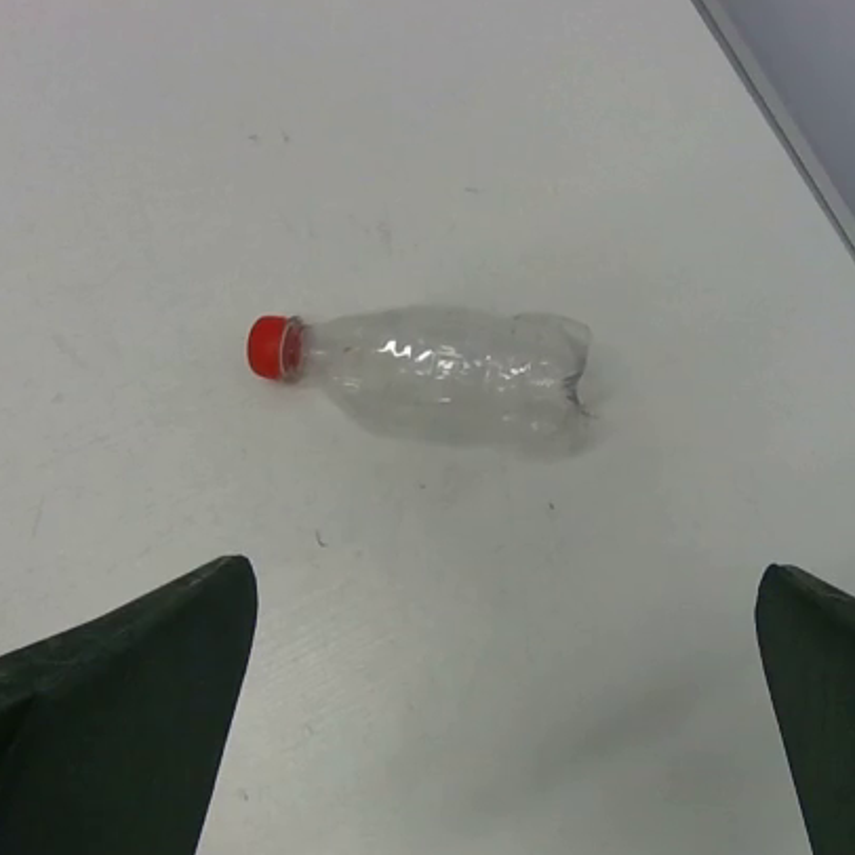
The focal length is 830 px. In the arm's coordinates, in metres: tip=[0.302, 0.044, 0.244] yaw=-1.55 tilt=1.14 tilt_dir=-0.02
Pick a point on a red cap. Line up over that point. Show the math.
Red cap: pixel (276, 337)
Going straight down, the gripper lands at: (467, 660)
Gap right in the picture ~ -0.091 m
Gap up in the picture ~ 0.144 m
Picture right, in the arm's axes = (cos(yaw), sin(yaw)) = (cos(-1.55), sin(-1.55)) = (0.021, -1.000)
Picture up, in the arm's axes = (-sin(yaw), cos(yaw)) = (1.000, 0.021)
Move = gap right * picture right + gap up * picture up = -0.091 * (0.021, -1.000) + 0.144 * (1.000, 0.021) = (0.142, 0.094) m
Goal = tip + move = (0.302, 0.044) + (0.142, 0.094) = (0.444, 0.138) m
Length of the move = sqrt(0.142**2 + 0.094**2) = 0.170 m
Lined up to begin with (within 0.02 m)? 0.170 >= 0.02, so no
